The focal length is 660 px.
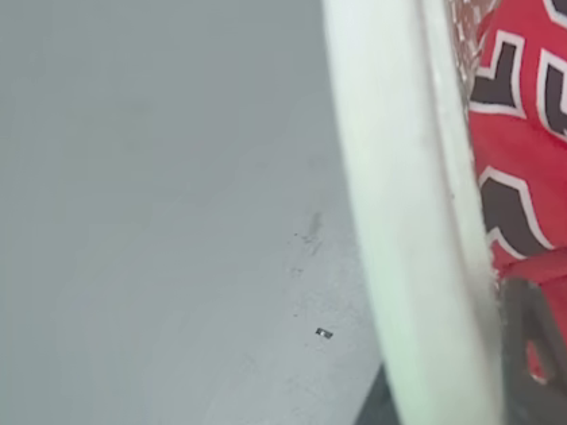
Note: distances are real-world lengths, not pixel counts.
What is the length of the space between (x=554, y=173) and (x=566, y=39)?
3.9 centimetres

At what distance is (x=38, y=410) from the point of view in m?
0.478

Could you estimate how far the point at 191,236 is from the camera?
466 millimetres

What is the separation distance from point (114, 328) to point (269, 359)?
102mm

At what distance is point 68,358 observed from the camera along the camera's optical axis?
1.565 ft

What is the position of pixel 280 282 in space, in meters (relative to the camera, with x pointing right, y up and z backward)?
(-0.002, -0.045, -0.447)

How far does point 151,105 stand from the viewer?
48.4 centimetres

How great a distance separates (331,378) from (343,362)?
1.3 cm

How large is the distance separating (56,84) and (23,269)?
123mm

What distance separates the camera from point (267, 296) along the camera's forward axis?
0.448 metres

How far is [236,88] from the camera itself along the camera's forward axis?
1.546 ft

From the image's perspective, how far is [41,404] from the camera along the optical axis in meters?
0.478

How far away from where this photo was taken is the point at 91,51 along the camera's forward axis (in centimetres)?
49.7

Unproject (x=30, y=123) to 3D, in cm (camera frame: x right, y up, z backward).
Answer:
(-15.9, 5.7, -50.2)

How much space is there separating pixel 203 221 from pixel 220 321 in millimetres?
66

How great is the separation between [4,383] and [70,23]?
239 millimetres

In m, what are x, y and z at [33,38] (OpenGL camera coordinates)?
(-0.158, 0.113, -0.508)

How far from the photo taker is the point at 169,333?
46.2cm
